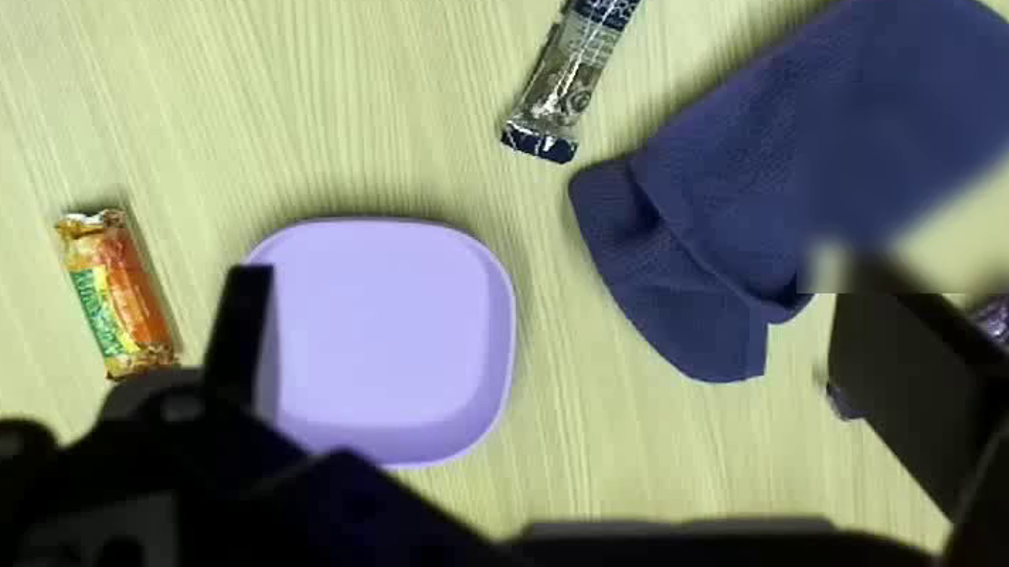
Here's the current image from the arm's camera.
Give me a length estimate for the crumpled dark blue towel @ 750,166. Roughly is fine.
=> 275 mm
Which sits in front relative to the camera, the crumpled dark blue towel @ 750,166 or the purple plate @ 383,335?
=> the crumpled dark blue towel
Need depth of the orange-green snack packet @ 115,298 from the camera. Roughly is fine.
=> 656 mm
